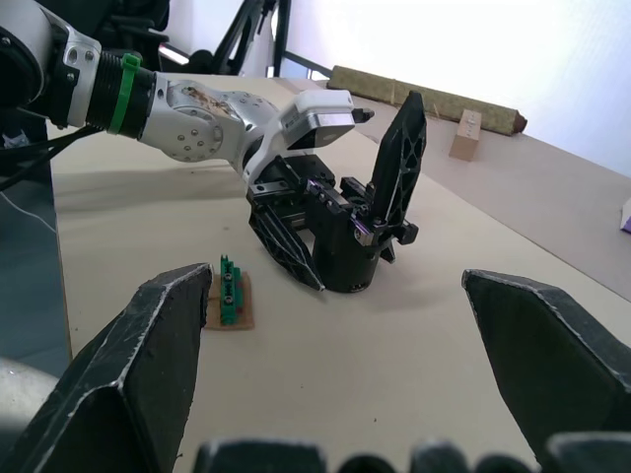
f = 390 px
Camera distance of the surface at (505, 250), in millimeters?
356 millimeters
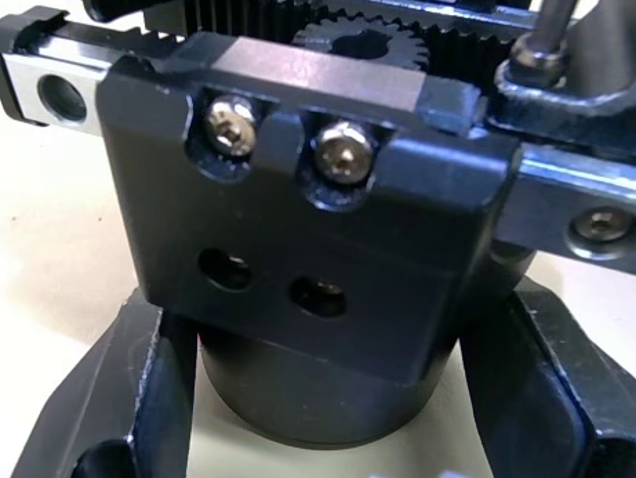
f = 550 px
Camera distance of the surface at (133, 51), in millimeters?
63 millimeters
